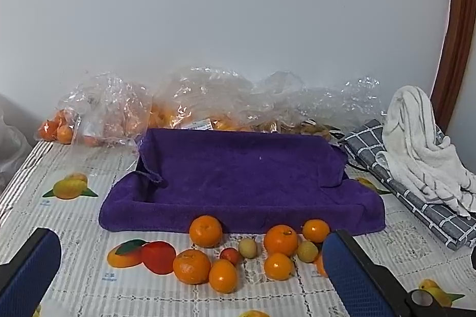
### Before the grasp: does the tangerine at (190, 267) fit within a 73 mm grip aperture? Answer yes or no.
Yes.

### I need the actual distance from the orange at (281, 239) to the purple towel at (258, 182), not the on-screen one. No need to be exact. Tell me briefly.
Just about 150 mm.

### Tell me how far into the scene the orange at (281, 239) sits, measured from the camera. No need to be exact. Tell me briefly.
Looks like 351 mm.

